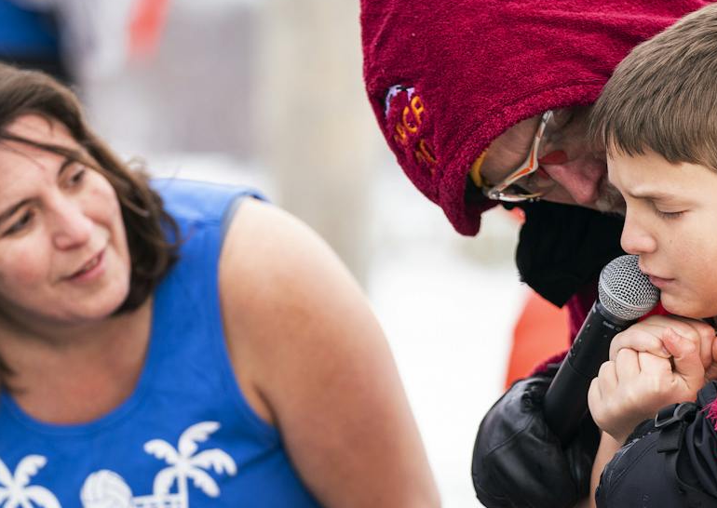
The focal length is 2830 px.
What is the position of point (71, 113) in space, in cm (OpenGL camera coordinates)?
(-43, 21, -429)

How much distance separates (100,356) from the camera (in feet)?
14.3

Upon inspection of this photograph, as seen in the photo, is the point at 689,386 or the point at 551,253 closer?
the point at 689,386

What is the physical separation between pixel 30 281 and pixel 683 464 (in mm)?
1758

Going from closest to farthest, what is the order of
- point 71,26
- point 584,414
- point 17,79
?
point 584,414 < point 17,79 < point 71,26

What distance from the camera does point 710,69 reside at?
2.63 metres

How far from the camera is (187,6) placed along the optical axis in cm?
2267

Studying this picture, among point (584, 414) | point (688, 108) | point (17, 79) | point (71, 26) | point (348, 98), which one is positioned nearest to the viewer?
point (688, 108)

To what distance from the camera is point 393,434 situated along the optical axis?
14.0 ft

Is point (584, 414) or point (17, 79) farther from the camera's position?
point (17, 79)

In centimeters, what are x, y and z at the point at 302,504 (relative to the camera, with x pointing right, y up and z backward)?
(-9, -39, -439)

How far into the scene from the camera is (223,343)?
4.28m

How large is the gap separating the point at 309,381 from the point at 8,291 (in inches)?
18.3

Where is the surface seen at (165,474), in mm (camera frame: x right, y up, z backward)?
(-286, -327, -4201)

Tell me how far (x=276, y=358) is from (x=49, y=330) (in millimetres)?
389

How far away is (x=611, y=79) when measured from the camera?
110 inches

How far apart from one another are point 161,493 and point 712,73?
176 cm

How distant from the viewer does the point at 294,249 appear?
431 centimetres

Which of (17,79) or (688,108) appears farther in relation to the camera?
(17,79)

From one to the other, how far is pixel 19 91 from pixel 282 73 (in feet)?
13.9

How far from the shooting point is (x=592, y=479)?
10.3 ft

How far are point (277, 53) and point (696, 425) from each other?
5.93 m

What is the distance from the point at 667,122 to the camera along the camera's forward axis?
103 inches
